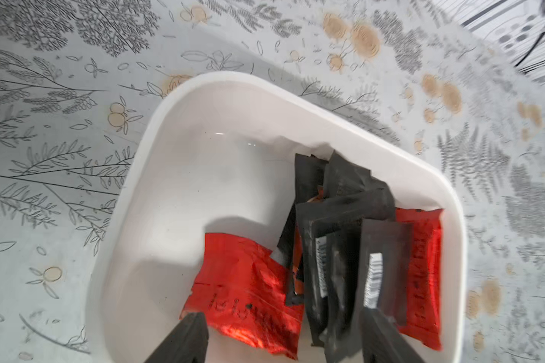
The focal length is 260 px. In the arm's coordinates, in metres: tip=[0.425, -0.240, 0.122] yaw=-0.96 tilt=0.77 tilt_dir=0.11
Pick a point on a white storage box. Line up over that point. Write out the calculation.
White storage box: pixel (146, 151)
Spot straight below the gripper: (229, 284)
Offset right in the image ≈ -0.050 m
Offset up in the image ≈ 0.066 m
Image right, in the arm's axes = (cos(yaw), sin(yaw)) = (cos(-0.96), sin(-0.96)) = (0.574, -0.819)
Image up, in the arm's axes = (-sin(yaw), cos(yaw)) = (0.819, 0.574)
Move = offset right × image right + offset up × image up = -0.050 × (0.574, -0.819) + 0.066 × (0.819, 0.574) = (0.025, 0.079) m
New position = tip + move = (0.425, -0.240) + (0.025, 0.079) = (0.450, -0.161) m
Length of the move = √(0.025² + 0.079²) = 0.083 m
Lined up already (within 0.02 m)? 0.083 ≥ 0.02, so no
